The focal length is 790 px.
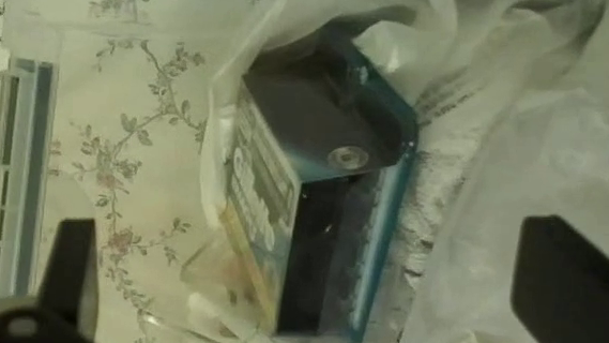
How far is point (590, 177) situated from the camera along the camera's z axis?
33.6 centimetres

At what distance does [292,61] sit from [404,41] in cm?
6.3

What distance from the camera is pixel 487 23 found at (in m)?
0.313

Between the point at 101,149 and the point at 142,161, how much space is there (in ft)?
0.126

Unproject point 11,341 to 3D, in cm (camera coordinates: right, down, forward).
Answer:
(-4.1, 2.4, 10.6)

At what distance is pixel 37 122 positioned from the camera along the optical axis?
308 mm

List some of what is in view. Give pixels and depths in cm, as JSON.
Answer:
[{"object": "white bag", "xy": [473, 11], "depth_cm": 31.6}, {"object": "dark box", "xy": [322, 183], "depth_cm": 29.1}]

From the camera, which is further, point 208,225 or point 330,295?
point 208,225

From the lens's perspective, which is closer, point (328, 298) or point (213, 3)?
point (328, 298)

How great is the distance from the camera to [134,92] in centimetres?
54.5

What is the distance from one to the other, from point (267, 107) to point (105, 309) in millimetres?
305

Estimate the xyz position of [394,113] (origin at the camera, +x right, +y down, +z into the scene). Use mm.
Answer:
(33, -22, 309)

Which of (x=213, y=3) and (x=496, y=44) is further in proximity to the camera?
(x=213, y=3)

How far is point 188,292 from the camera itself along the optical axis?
1.201ft

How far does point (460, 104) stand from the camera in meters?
0.315

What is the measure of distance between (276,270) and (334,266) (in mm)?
23

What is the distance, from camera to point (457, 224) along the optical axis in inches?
12.66

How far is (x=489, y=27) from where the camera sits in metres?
0.312
